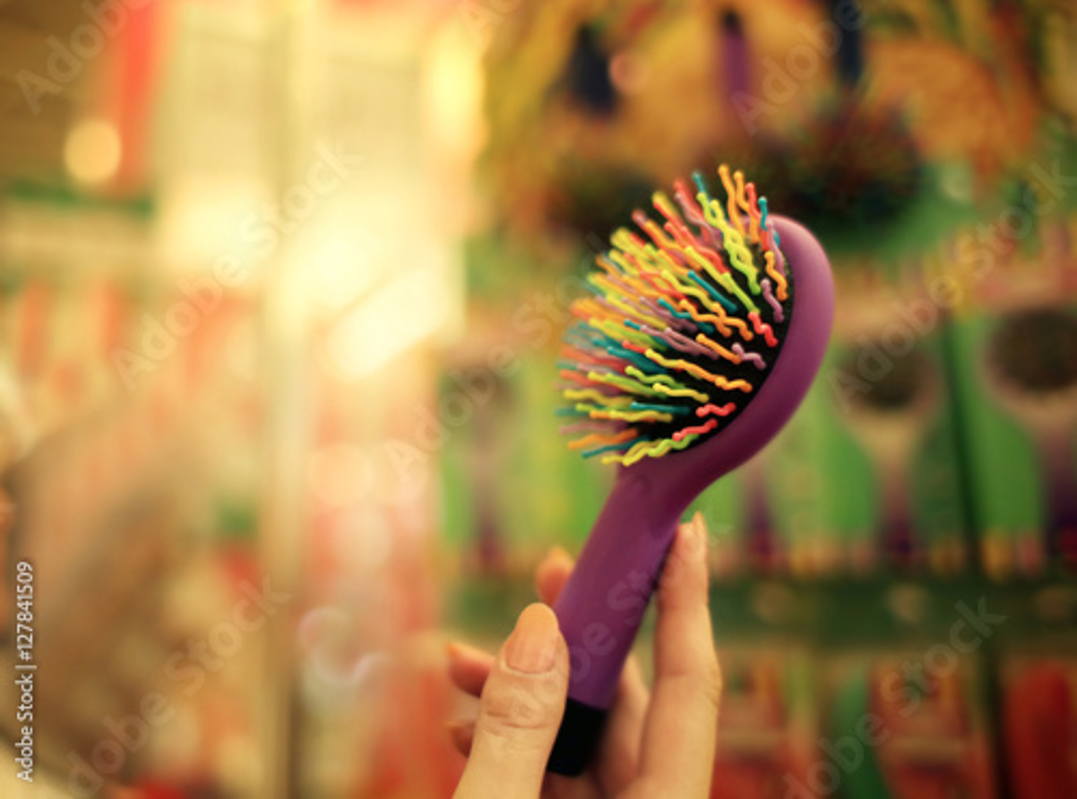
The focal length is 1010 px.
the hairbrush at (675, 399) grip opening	5.1 centimeters
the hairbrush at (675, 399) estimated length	14.3 centimeters
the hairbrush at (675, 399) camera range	23.4 centimeters
